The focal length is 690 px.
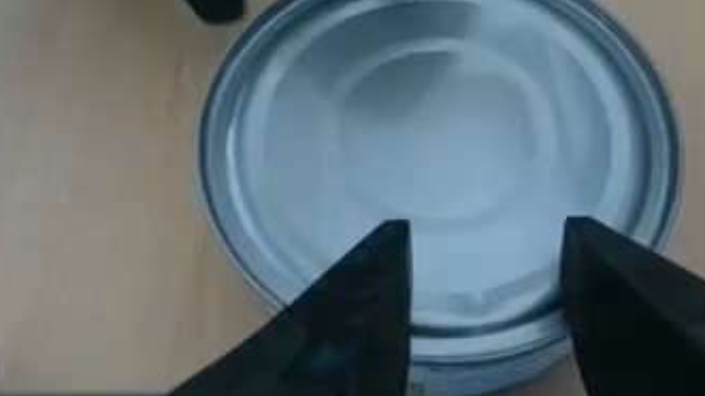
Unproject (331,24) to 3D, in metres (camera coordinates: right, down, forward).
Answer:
(-0.004, -0.036, 0.141)

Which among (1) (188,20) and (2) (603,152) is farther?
(1) (188,20)

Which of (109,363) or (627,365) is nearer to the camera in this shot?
(627,365)

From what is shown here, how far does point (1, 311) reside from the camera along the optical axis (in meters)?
0.149

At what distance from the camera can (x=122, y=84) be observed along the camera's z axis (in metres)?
0.182

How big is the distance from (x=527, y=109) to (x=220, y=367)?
0.085 metres

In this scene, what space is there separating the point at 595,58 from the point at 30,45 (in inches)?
5.85

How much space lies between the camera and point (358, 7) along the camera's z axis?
14.2 centimetres

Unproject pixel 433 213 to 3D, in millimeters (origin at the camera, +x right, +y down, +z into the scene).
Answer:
(15, 3, 127)

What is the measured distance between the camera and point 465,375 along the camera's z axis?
0.368 ft

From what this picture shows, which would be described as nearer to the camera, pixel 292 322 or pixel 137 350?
pixel 292 322

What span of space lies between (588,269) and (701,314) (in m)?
0.021

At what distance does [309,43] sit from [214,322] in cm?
5.9

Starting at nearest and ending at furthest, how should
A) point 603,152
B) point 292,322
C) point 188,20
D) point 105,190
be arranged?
point 292,322 < point 603,152 < point 105,190 < point 188,20

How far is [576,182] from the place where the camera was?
0.124 m

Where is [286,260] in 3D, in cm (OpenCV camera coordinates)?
(-1.1, 1.1, 12.2)

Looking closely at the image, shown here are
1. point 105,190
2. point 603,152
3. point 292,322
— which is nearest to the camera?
point 292,322

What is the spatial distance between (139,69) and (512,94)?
4.02 inches

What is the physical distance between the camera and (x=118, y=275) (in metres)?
0.150

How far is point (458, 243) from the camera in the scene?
12.2 cm

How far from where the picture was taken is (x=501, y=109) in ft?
0.434

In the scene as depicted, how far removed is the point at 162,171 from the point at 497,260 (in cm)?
8.4

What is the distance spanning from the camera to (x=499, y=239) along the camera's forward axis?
4.80 inches
